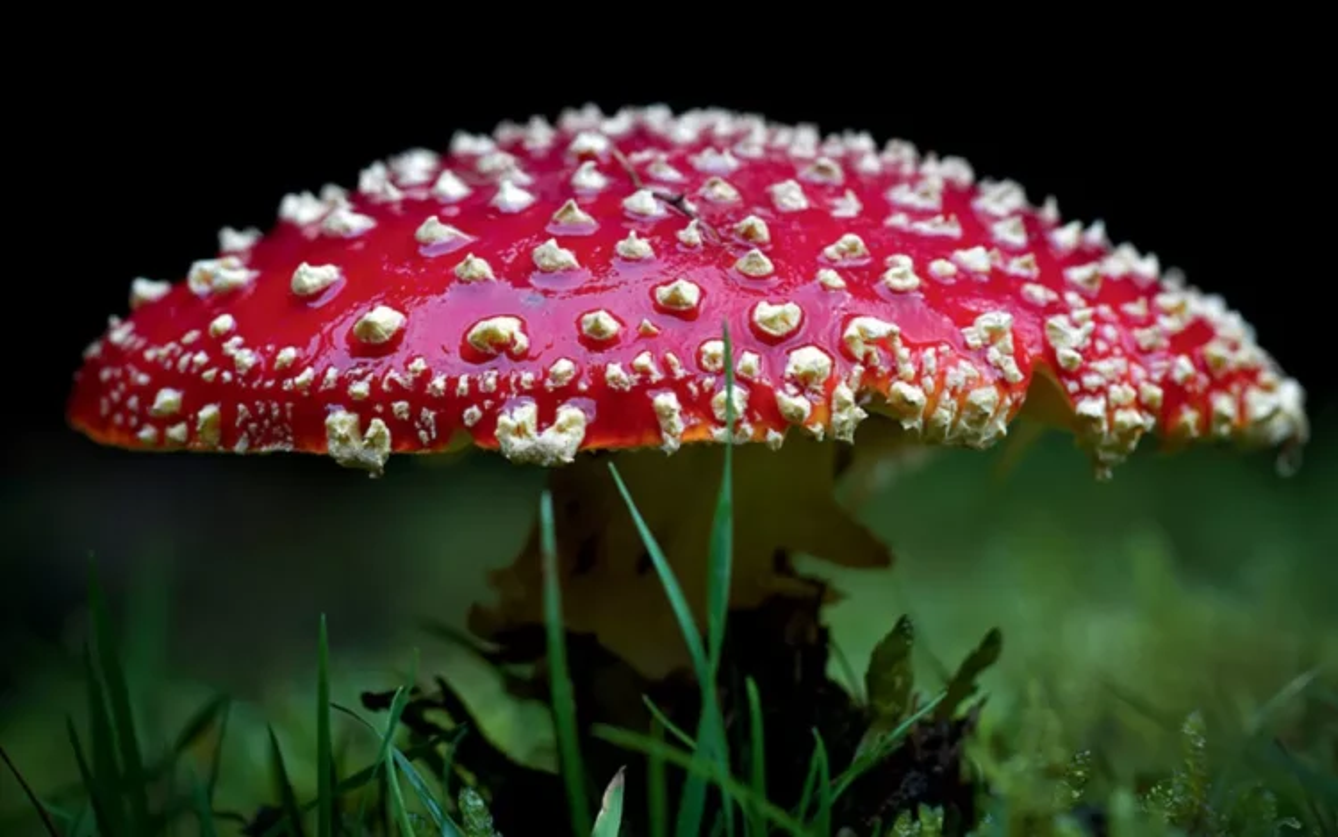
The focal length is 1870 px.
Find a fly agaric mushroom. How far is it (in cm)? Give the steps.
Position in the image: (632, 338)
Edges: (88, 356), (1247, 338)
Span in the image = sqrt((1247 - 88)^2 + (356 - 338)^2) = 1159 px
Physical span ≈ 13.0 cm
Depth = focal length * physical span / span in the image = 1870 * 13.0 / 1159 = 21.0 cm
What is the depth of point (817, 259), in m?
0.21
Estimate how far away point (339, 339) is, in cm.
20.1
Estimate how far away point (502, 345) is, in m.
0.20
